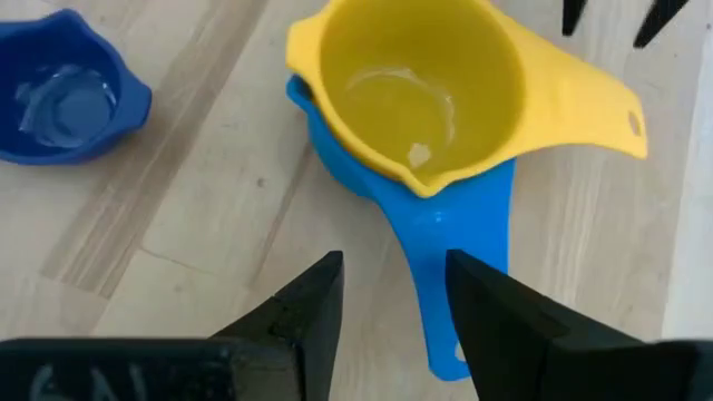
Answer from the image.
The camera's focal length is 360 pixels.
Numbering the items starting from the image's right edge, which gets number 1, the yellow plastic measuring cup at 449,93 or the small dark-blue cup at 75,99?
Answer: The yellow plastic measuring cup.
Is it true or false that the small dark-blue cup at 75,99 lies on the side of the light-blue handle at 457,221 opposite the left?
Answer: False.
Were the photo printed and hung upside down on a wall, which of the light-blue handle at 457,221 or the small dark-blue cup at 75,99 would be seen nearer the ceiling?
Answer: The light-blue handle.
